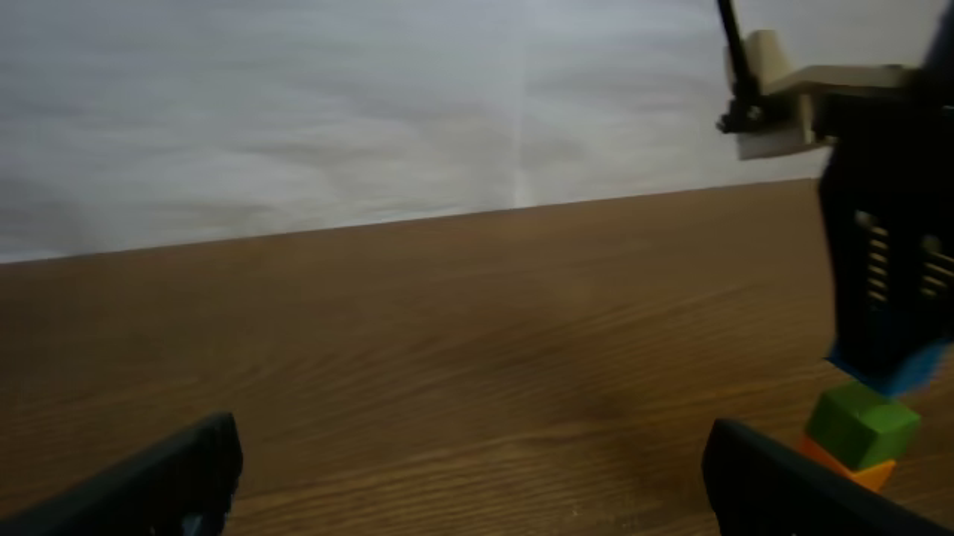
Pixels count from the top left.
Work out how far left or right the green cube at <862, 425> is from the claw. 179 mm right
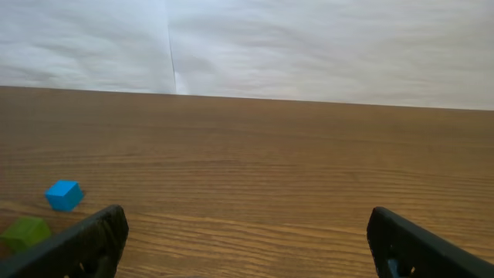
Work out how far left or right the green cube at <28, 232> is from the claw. 229 mm left
